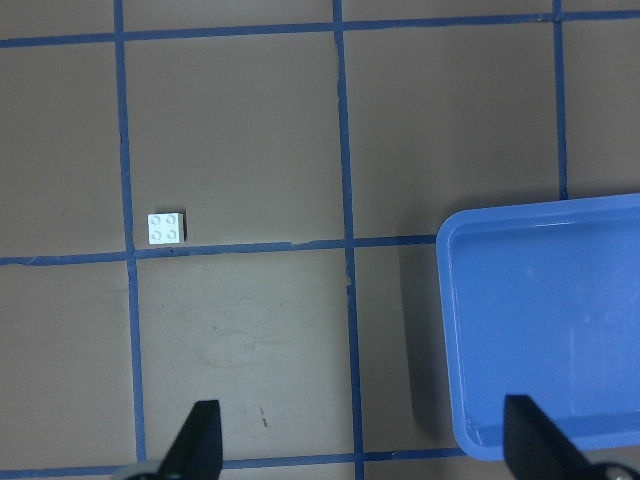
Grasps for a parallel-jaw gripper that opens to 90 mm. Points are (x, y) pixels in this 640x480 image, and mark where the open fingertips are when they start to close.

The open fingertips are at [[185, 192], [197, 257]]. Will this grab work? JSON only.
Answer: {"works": false, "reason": "slips"}

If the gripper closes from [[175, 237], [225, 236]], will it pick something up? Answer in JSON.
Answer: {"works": false, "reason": "finger_hits_object"}

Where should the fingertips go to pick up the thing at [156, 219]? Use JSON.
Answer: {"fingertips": [[142, 230], [193, 227]]}

